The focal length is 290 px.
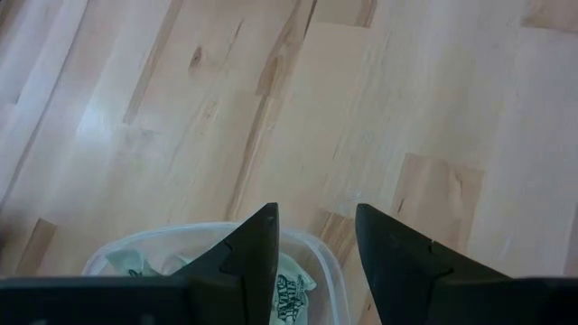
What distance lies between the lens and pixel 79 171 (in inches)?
9.43

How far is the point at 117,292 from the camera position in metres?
0.035

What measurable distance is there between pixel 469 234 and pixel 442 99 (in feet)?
0.263

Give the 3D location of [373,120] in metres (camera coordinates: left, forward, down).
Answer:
(-0.052, 0.186, -0.029)

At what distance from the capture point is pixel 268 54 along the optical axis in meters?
0.217

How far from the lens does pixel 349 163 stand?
0.184m

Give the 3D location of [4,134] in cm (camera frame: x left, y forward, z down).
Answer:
(27.0, 27.2, -2.9)

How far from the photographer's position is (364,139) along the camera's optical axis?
0.606ft

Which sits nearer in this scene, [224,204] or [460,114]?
[460,114]

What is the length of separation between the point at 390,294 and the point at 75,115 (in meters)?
0.290

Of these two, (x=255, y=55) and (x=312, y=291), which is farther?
(x=255, y=55)

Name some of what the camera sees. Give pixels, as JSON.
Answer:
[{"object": "clear tub", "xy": [311, 248]}]

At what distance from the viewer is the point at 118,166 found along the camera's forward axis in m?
0.230

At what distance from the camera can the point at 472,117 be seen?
171mm

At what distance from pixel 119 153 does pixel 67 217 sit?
0.066 meters

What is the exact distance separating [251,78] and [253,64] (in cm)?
1.1

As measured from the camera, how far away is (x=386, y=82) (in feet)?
0.619
